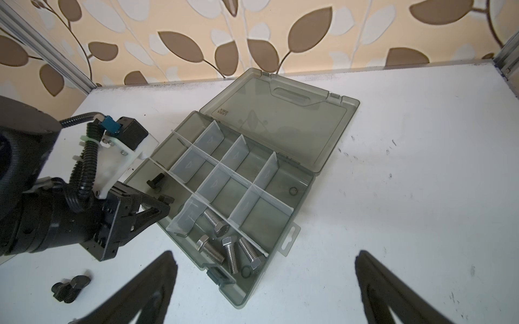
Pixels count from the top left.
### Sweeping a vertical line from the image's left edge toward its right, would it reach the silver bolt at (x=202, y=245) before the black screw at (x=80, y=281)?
No.

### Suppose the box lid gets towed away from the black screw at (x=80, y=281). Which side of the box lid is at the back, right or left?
Left.

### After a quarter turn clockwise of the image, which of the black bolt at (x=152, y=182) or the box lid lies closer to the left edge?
The black bolt.

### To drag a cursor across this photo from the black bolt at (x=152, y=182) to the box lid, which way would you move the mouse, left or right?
Right.

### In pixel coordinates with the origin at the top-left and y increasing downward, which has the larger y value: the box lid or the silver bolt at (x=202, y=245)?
The silver bolt.

